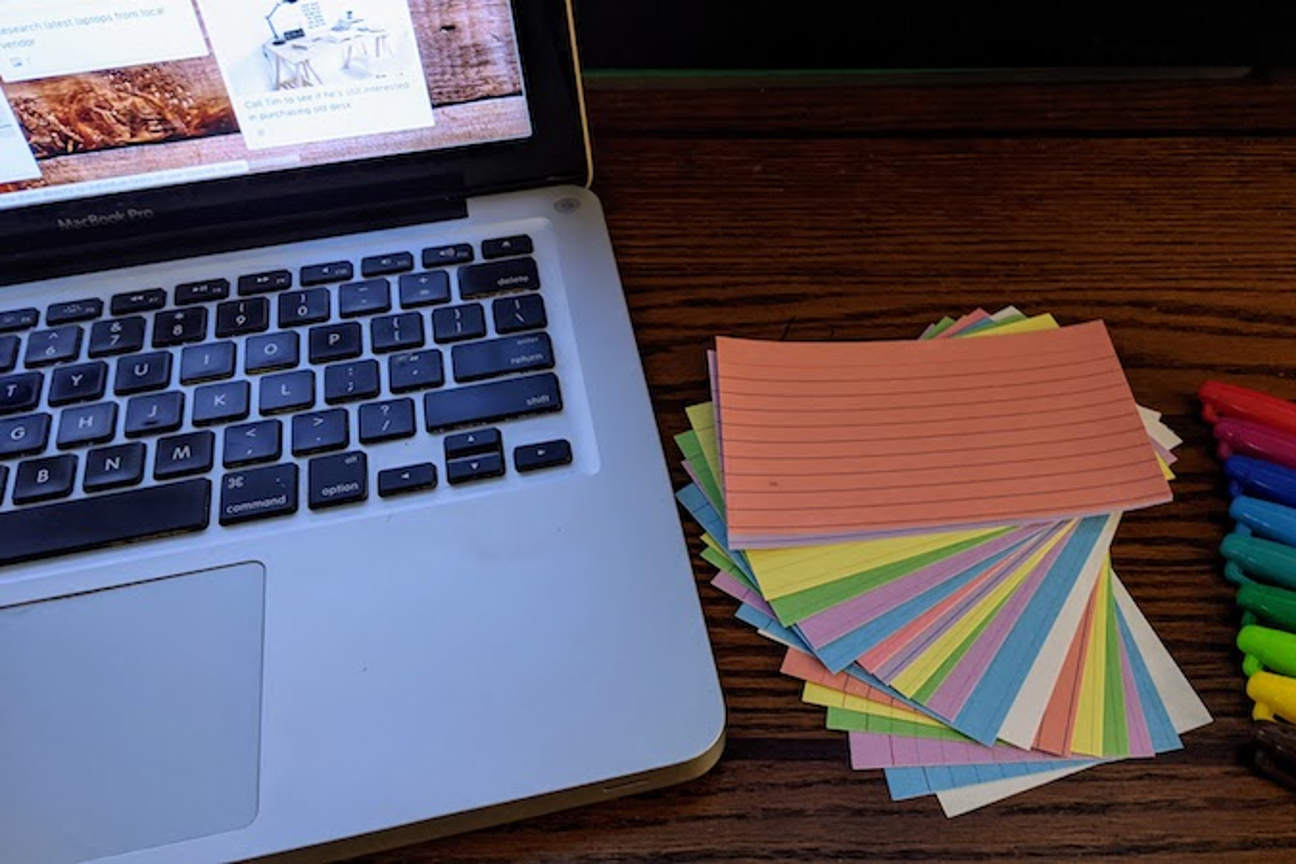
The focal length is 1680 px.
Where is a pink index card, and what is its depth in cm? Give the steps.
Pixel: (928, 436)
Opposite edges: (720, 444), (1143, 429)
Span in pixels = √((1143 - 720)² + (444 - 429)²) = 423 px
Actual span ≈ 12.8 cm
Depth = focal length · actual span / span in pixels = 1680 · 12.8 / 423 = 50.8 cm
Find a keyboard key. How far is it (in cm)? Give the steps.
Pixel: (492, 402)
Opposite edges: (425, 411), (559, 390)
Span in pixels = √((559 - 425)² + (411 - 390)²) = 136 px
Actual span ≈ 4.0 cm
Depth = focal length · actual span / span in pixels = 1680 · 4.0 / 136 = 49.4 cm
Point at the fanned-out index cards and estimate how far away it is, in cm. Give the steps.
Pixel: (943, 548)
Opposite edges: (747, 340), (1128, 755)
Span in pixels = √((1128 - 747)² + (755 - 340)²) = 563 px
Actual span ≈ 16.3 cm
Depth = focal length · actual span / span in pixels = 1680 · 16.3 / 563 = 48.6 cm
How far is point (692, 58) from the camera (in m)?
0.65
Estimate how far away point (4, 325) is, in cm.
51.6
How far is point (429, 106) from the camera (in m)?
0.53
